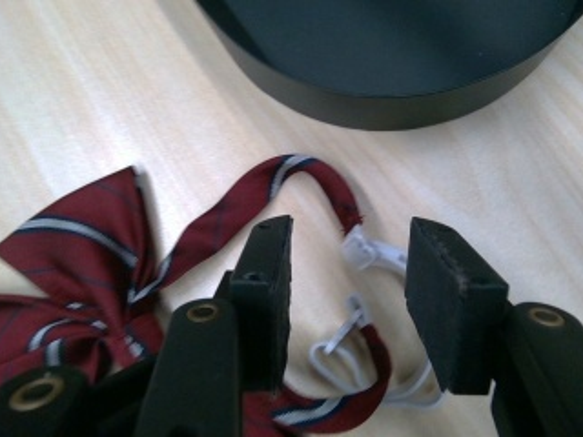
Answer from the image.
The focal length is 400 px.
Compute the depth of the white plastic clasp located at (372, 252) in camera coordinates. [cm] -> 13.7
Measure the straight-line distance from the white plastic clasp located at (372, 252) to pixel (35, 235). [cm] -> 12.5
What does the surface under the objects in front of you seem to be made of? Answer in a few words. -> Light-coloured wood
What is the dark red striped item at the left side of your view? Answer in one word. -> Bow
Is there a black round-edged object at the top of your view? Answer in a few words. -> Yes, there is.
